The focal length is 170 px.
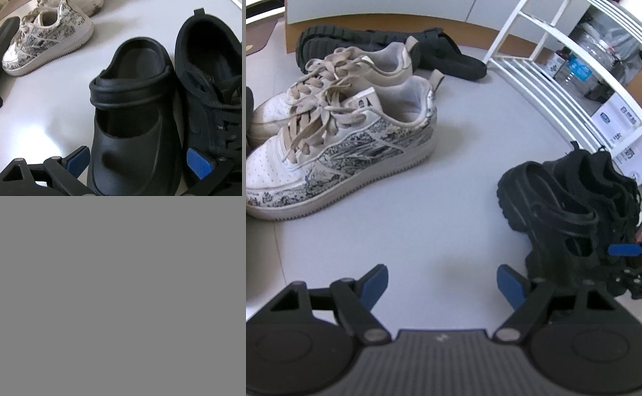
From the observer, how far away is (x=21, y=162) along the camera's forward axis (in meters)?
0.076

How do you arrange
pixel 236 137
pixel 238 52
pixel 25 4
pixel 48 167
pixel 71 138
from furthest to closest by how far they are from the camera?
pixel 25 4
pixel 71 138
pixel 238 52
pixel 236 137
pixel 48 167

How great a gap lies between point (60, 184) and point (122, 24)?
344mm

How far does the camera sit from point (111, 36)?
33.2 cm

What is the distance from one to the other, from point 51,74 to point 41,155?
165mm

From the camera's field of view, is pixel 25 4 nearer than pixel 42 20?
No

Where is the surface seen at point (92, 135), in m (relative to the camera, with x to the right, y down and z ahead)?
(-0.043, 0.055, 0.246)

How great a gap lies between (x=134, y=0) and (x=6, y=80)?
1.315ft

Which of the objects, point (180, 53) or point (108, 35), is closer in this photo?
point (180, 53)

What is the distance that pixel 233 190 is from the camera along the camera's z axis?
0.157 feet

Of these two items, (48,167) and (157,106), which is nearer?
(48,167)

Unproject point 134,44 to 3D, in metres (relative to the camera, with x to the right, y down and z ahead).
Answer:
(0.018, -0.079, 0.238)

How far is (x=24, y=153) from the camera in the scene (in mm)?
272

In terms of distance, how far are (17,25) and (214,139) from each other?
1.805 feet

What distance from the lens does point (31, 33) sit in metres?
0.298

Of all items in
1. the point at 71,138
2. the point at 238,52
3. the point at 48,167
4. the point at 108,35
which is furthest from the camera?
the point at 108,35

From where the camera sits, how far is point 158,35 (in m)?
0.300

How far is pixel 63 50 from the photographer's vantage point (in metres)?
0.338

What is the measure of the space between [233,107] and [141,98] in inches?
3.12

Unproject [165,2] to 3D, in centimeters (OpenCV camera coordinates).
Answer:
(9.6, -22.6, 34.5)

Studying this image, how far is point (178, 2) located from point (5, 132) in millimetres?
489

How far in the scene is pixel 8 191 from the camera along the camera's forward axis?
5.0 cm

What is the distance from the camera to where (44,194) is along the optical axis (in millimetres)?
52
